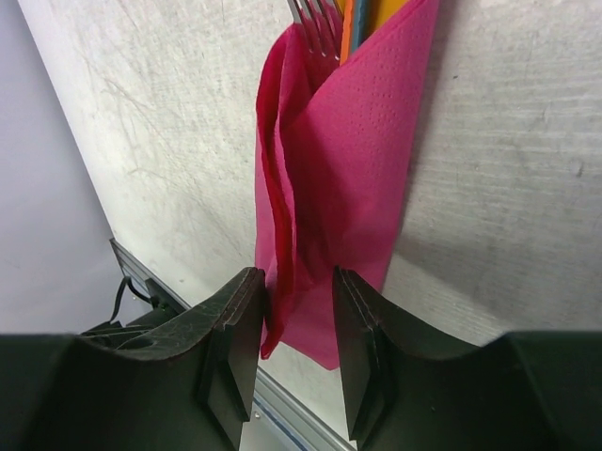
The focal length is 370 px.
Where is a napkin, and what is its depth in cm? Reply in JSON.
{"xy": [335, 126], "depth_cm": 13.5}
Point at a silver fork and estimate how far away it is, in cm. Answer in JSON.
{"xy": [318, 16], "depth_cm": 13.5}
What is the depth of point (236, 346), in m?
0.091
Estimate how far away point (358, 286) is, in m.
0.116
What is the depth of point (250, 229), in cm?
25.4
